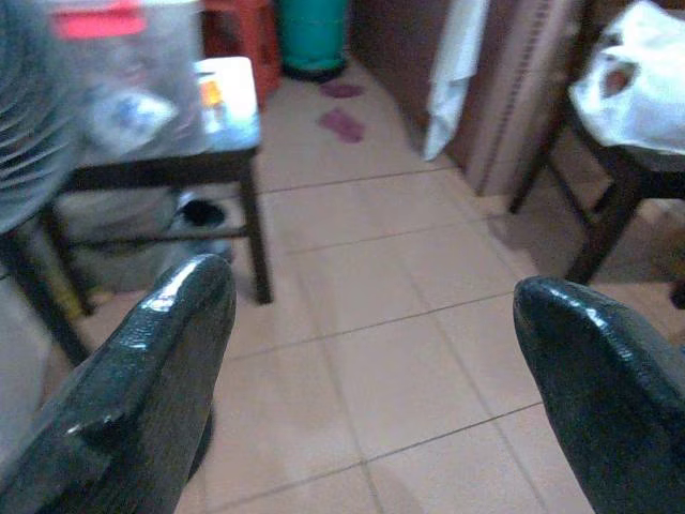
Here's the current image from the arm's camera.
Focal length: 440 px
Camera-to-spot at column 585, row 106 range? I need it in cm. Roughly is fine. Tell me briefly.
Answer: Close to 84 cm.
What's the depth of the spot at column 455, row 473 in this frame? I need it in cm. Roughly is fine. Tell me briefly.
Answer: Estimated at 78 cm.
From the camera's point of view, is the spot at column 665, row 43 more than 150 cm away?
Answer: No
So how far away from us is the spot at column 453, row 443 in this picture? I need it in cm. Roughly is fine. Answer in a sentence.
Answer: It's 82 cm away.
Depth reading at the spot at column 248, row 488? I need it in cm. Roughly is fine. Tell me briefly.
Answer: About 74 cm from the camera.
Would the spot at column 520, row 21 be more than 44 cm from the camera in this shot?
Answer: Yes
